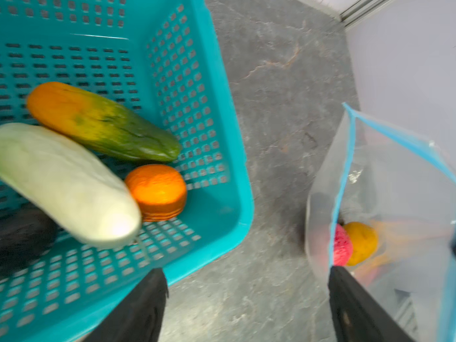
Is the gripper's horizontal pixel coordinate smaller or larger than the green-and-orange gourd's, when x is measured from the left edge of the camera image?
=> larger
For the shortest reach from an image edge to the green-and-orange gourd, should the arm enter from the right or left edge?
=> left
